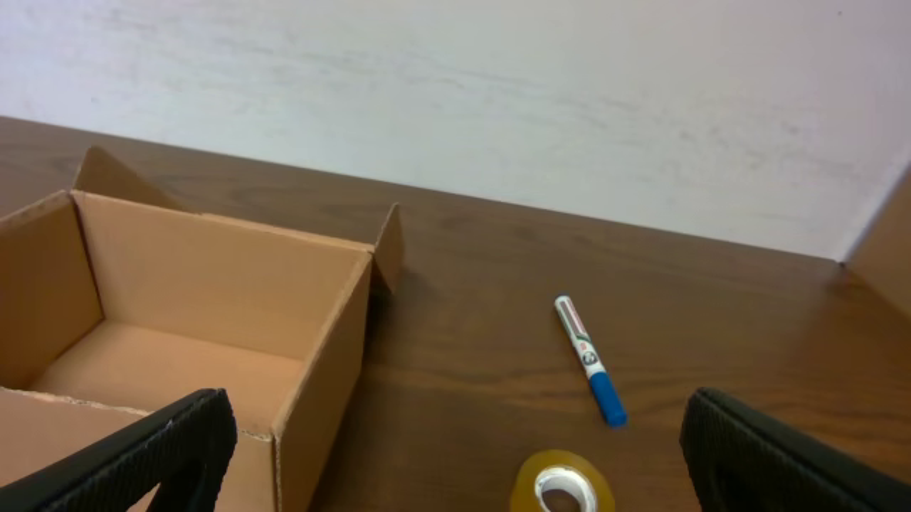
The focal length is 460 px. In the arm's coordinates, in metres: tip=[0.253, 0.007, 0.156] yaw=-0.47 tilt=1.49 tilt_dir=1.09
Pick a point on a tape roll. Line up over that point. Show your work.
Tape roll: pixel (564, 482)
Spot straight below the gripper: below the picture
Offset right in the picture ≈ 0.087 m
Offset up in the picture ≈ 0.103 m
Picture right, in the arm's axes = (cos(yaw), sin(yaw)) = (cos(-0.47), sin(-0.47)) = (0.892, -0.453)
Picture up, in the arm's axes = (-sin(yaw), cos(yaw)) = (0.453, 0.892)
Move = offset right * picture right + offset up * picture up = 0.087 * (0.892, -0.453) + 0.103 * (0.453, 0.892) = (0.124, 0.052) m
Goal = tip + move = (0.253, 0.007) + (0.124, 0.052) = (0.377, 0.059) m
Length of the move = sqrt(0.124^2 + 0.052^2) = 0.134 m
Lined up before moving (within 0.02 m)? 0.134 >= 0.02, so no
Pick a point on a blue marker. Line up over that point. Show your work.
Blue marker: pixel (590, 360)
Spot straight below the gripper: below the picture
Offset right in the picture ≈ 0.127 m
Offset up in the picture ≈ 0.205 m
Picture right, in the arm's axes = (cos(yaw), sin(yaw)) = (cos(-0.47), sin(-0.47)) = (0.892, -0.453)
Picture up, in the arm's axes = (-sin(yaw), cos(yaw)) = (0.453, 0.892)
Move = offset right * picture right + offset up * picture up = 0.127 * (0.892, -0.453) + 0.205 * (0.453, 0.892) = (0.206, 0.125) m
Goal = tip + move = (0.253, 0.007) + (0.206, 0.125) = (0.459, 0.132) m
Length of the move = sqrt(0.206^2 + 0.125^2) = 0.241 m
Lined up before moving (within 0.02 m)? 0.241 >= 0.02, so no
